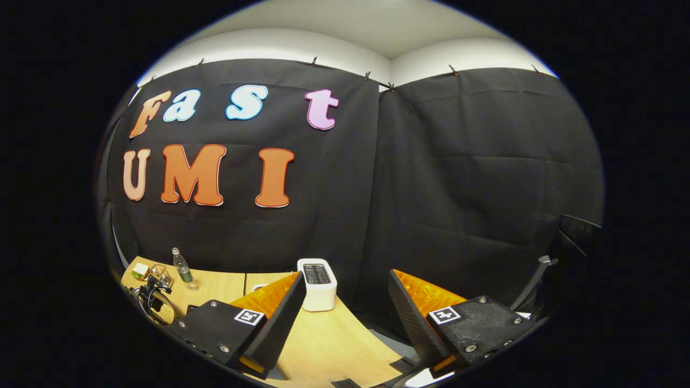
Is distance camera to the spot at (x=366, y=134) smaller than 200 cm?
yes

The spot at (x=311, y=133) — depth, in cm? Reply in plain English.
The spot at (x=311, y=133) appears at a camera distance of 73.8 cm.

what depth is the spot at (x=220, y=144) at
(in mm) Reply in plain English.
The spot at (x=220, y=144) lies at roughly 540 mm from the camera.

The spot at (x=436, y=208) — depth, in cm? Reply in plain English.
In this image, the depth of the spot at (x=436, y=208) is roughly 66.9 cm.

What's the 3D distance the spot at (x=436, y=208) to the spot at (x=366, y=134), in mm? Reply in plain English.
Going straight from the spot at (x=436, y=208) to the spot at (x=366, y=134) covers 573 mm.

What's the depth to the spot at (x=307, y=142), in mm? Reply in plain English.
From the lens, the spot at (x=307, y=142) is about 734 mm away.

